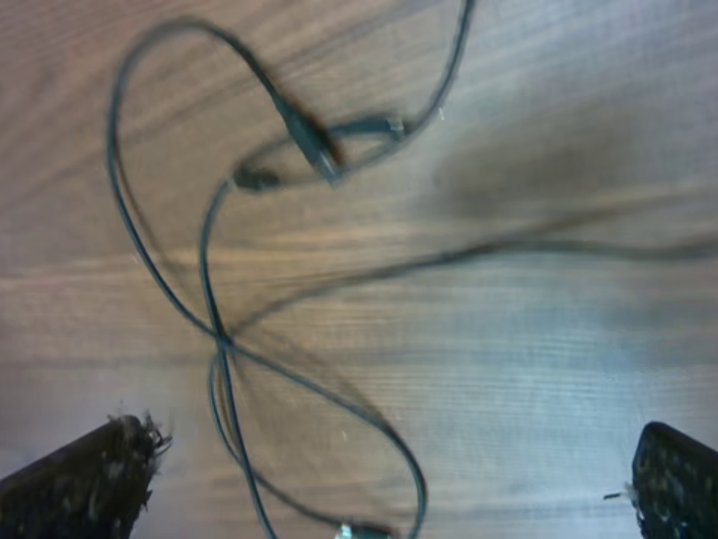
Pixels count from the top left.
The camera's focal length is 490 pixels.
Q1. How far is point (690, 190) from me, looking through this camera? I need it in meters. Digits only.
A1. 0.192

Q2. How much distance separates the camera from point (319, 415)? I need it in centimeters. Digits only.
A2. 31.3

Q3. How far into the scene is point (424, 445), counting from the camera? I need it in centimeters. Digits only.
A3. 28.8

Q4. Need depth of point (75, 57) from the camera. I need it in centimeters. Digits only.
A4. 29.6

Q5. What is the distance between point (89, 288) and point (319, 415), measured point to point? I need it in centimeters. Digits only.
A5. 18.8

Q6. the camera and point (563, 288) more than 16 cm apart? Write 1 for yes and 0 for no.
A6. 1

